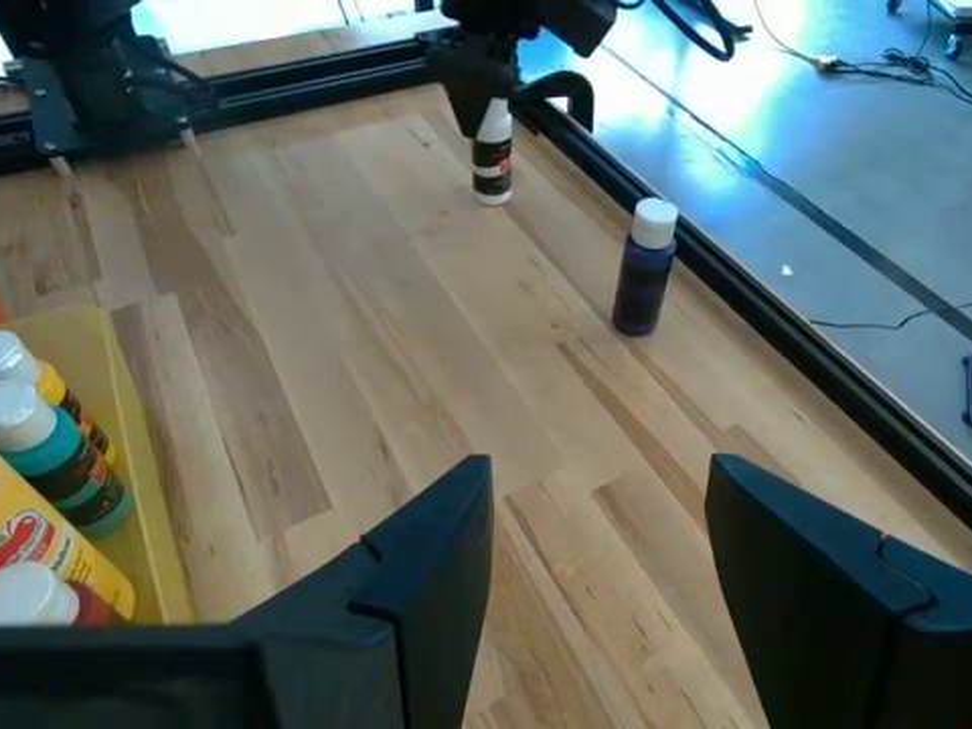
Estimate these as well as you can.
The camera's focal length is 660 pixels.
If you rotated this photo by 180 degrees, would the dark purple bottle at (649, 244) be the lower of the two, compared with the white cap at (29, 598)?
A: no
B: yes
B
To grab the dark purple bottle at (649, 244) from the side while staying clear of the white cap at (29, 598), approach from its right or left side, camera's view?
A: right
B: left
A
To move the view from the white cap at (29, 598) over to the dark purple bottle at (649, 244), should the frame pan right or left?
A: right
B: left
A
